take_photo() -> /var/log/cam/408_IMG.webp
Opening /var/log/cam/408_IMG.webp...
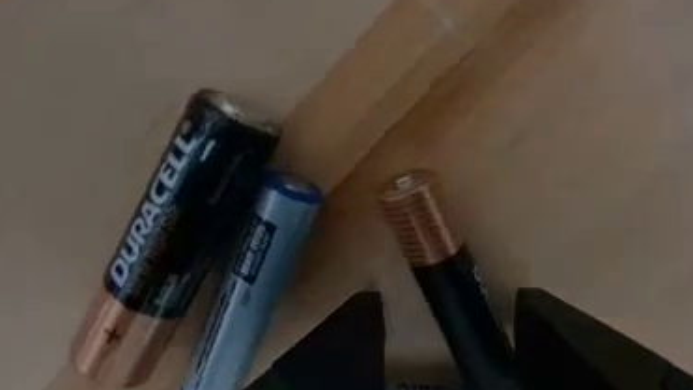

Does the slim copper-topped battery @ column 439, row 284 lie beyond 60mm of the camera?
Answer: yes
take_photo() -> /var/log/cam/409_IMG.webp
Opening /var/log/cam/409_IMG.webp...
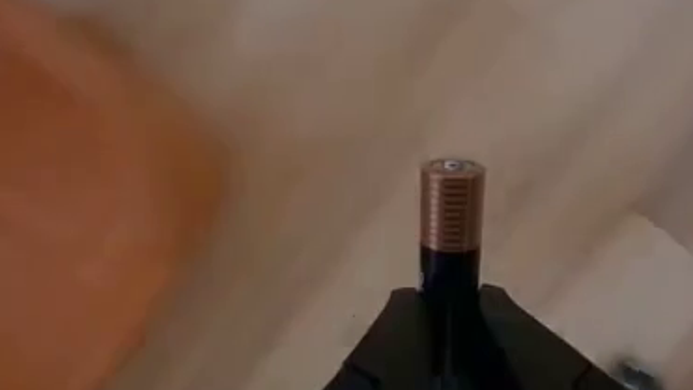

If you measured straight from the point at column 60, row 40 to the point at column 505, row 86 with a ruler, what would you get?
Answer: 167mm
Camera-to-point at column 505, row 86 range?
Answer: 203mm
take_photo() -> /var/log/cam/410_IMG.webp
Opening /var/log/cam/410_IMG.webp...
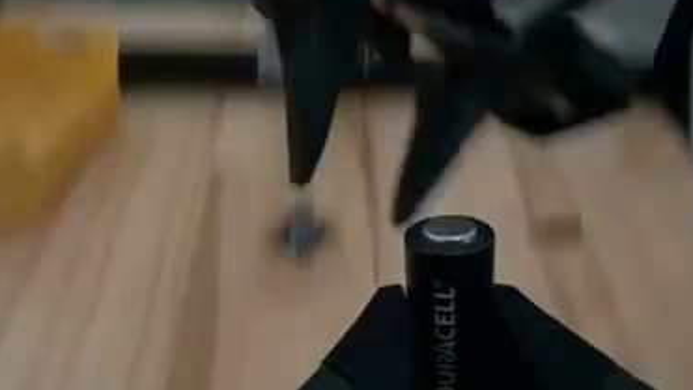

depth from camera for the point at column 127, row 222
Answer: 494mm
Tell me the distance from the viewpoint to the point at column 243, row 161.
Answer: 555mm
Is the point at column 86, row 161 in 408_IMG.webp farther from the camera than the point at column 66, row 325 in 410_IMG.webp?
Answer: no
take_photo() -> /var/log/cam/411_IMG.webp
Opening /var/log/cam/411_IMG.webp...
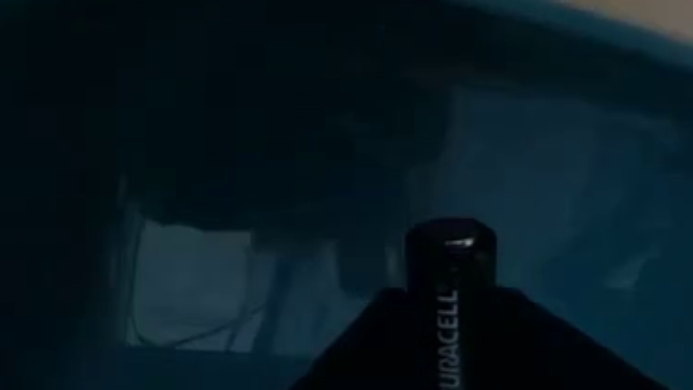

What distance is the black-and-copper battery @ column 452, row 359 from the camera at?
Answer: 92mm
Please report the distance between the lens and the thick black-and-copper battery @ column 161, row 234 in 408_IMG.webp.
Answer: 87mm
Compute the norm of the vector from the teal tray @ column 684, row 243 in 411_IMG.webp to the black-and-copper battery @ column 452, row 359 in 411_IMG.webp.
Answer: 97mm
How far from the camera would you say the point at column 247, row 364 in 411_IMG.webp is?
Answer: 131mm
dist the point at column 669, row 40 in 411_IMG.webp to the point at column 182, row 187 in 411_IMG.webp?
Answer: 107mm
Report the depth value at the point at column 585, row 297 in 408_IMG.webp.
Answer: 102mm
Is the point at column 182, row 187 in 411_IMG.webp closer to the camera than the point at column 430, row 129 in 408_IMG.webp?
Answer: no
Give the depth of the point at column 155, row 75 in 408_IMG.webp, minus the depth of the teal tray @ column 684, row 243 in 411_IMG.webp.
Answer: -65mm
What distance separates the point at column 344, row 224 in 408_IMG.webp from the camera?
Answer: 97mm
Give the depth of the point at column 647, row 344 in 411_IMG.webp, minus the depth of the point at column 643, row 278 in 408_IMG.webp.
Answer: 64mm
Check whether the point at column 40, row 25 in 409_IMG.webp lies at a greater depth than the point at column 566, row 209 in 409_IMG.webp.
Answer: yes
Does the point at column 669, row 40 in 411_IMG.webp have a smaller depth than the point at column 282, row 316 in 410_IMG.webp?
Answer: yes
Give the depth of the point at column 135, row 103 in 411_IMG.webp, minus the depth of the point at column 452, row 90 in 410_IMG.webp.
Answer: -114mm
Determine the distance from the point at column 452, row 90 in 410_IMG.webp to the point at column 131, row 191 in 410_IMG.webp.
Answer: 376mm
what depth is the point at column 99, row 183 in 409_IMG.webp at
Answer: 240mm
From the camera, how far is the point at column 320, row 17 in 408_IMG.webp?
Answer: 87mm
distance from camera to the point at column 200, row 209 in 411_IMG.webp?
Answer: 116mm
